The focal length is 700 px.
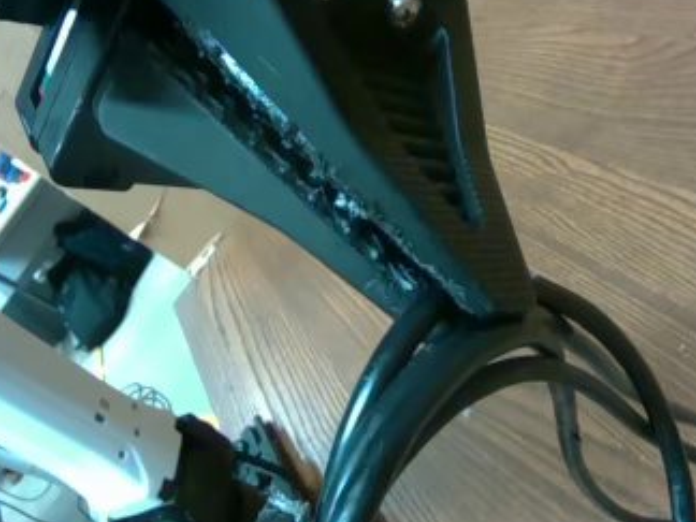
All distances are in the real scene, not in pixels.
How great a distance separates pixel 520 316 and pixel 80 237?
11.554 feet

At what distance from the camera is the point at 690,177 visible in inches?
19.17

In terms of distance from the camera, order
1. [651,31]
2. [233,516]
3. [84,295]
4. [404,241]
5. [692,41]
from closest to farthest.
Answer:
[404,241]
[233,516]
[692,41]
[651,31]
[84,295]

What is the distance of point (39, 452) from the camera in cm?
40.6

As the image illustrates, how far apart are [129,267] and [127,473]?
3.11 metres

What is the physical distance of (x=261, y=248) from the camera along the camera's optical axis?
913mm

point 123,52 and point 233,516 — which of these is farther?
point 233,516

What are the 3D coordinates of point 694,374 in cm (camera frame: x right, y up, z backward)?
(20.3, -6.7, -40.5)

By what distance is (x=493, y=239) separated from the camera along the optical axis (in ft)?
0.36

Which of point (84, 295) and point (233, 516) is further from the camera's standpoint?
point (84, 295)

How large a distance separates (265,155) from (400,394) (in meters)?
0.05

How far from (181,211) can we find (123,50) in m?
0.90

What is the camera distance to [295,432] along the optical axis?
644mm

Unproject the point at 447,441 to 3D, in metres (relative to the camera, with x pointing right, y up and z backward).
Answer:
(0.074, -0.133, -0.509)

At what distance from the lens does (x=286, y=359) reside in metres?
0.72

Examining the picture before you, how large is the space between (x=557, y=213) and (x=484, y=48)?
0.30 m

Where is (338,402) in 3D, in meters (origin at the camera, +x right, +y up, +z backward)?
(-0.008, -0.127, -0.623)

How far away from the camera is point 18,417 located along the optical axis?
15.29 inches

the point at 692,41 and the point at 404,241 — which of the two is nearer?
the point at 404,241

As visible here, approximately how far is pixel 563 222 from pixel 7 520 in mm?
2326

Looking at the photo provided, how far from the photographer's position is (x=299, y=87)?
0.10 metres

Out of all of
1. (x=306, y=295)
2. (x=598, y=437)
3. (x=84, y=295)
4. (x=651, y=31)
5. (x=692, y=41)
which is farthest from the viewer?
(x=84, y=295)

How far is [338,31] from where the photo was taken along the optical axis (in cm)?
11.2
